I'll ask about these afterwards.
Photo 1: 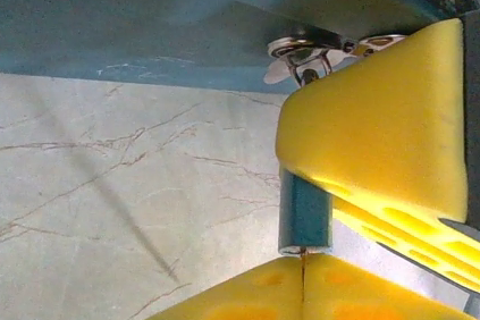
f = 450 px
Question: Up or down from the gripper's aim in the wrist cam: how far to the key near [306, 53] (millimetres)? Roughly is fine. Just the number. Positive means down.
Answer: -39

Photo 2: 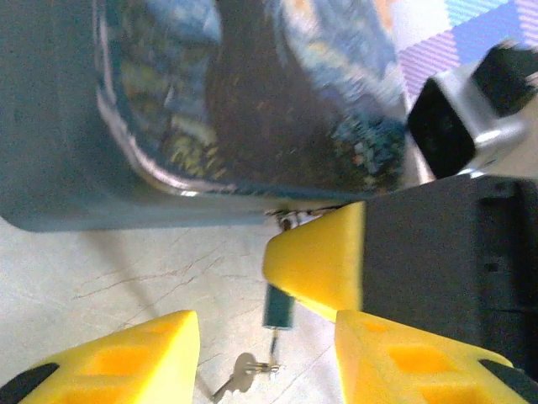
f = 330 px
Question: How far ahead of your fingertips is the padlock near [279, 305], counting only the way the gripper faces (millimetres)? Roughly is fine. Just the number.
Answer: 19

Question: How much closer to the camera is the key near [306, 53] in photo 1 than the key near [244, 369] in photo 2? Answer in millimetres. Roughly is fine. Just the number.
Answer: 49

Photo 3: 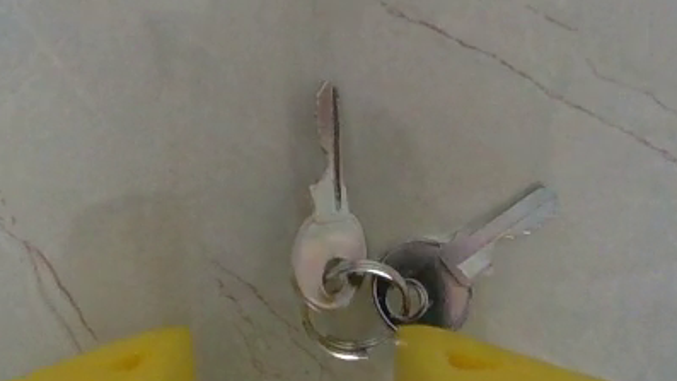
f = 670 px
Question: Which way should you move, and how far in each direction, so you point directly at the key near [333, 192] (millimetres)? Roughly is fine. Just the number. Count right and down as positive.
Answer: 6, -20

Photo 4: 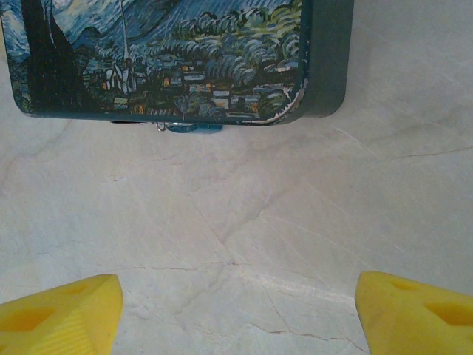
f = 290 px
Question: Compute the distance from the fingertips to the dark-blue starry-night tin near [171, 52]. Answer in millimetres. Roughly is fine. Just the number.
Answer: 85

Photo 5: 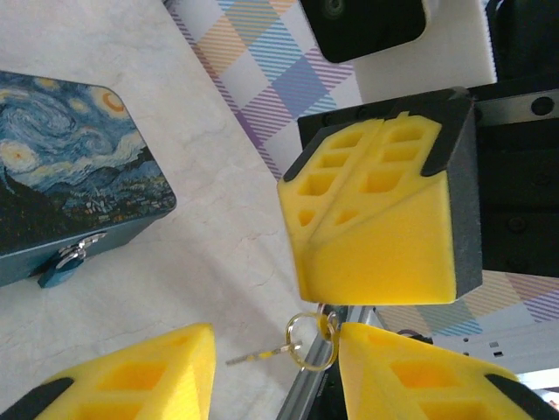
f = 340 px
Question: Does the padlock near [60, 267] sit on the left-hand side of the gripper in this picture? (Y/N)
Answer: Y

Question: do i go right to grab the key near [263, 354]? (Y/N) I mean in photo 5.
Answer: N

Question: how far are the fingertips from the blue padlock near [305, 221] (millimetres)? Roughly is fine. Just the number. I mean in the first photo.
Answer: 13

